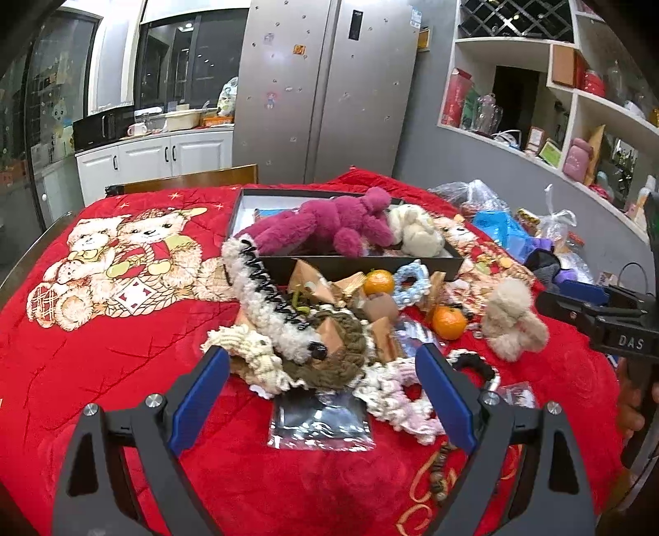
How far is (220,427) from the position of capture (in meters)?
0.15

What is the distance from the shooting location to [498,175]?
72.0 cm

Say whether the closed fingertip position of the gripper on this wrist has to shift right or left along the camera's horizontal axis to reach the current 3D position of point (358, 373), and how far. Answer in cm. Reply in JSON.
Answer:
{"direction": "right", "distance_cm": 2.6}

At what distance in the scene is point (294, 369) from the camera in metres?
0.17

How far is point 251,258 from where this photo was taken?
20.7 centimetres

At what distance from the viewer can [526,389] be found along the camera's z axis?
18.4 cm

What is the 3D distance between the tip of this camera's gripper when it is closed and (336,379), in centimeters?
5.2

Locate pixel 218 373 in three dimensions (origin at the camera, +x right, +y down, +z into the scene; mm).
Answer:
(-46, 43, 98)

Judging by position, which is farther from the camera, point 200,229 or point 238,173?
point 238,173

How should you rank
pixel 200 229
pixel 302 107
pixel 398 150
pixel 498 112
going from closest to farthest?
pixel 200 229
pixel 498 112
pixel 302 107
pixel 398 150

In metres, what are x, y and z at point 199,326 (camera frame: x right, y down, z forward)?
(-0.119, 0.048, 0.219)

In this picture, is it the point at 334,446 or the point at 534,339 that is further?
the point at 534,339

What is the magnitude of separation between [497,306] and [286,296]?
0.23 metres

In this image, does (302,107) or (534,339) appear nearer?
(534,339)

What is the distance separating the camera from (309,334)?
170 mm

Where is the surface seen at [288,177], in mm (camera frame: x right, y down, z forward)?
(-185, -524, 1268)

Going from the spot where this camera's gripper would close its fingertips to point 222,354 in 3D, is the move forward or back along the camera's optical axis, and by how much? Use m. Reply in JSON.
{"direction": "back", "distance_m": 0.025}

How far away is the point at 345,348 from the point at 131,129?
6.717ft

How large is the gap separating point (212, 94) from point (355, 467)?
2.25 m

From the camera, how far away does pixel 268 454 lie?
0.454ft

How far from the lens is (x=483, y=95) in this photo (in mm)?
810

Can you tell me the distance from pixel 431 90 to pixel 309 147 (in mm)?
733

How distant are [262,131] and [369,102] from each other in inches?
22.49

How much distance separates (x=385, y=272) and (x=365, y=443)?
180 millimetres

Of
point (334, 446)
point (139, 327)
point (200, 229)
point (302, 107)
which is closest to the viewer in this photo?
point (334, 446)

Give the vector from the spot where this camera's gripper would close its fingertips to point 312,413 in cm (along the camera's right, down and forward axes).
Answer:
(-0.7, 6.6, 3.5)

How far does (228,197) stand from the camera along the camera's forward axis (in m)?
0.46
